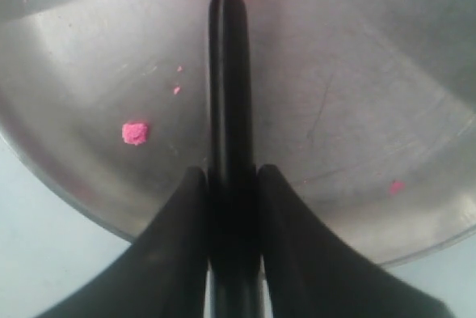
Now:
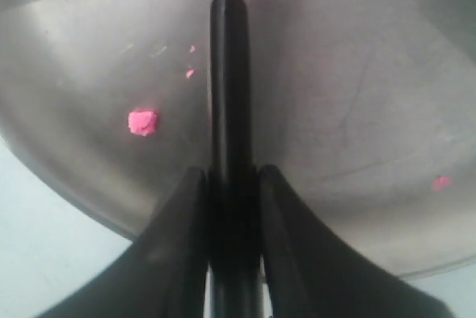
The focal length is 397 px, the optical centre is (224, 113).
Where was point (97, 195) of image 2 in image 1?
[97, 201]
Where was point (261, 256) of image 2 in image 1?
on the gripper
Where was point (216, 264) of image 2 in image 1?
on the gripper
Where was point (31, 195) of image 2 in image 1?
[37, 204]
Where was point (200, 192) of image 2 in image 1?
on the gripper
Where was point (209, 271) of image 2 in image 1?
on the gripper
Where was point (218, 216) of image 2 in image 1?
on the gripper
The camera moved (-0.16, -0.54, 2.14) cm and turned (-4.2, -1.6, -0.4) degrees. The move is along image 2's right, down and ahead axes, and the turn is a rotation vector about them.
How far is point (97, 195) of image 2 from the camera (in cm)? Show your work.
In image 1: (97, 201)
Lens distortion: small
Without the rotation = (97, 201) rotated by (4.2, 1.6, 0.4) degrees = (110, 169)
Disparity in y = 169 - 195 = -26 px
Pixels from centre = 169 - 113 = 56 px
Depth = (focal length * move down - pixels from centre * move ahead) / disparity = (397 * (-0.54) - 56 * 2.14) / (-26) = (-214.38 - 119.84) / (-26) = -334.22 / (-26) = 12.9 cm
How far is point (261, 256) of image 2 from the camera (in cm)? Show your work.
In image 1: it moves with the camera, so can't triangulate
Depth by eye ~ 7.4 cm
